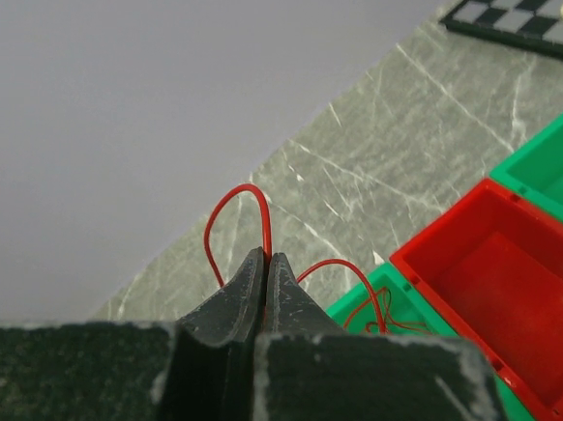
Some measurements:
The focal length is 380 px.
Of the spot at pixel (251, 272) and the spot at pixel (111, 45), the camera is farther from the spot at pixel (111, 45).
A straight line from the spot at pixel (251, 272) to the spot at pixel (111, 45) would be 45.2 centimeters long.
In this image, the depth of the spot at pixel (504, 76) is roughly 49.3 centimeters.
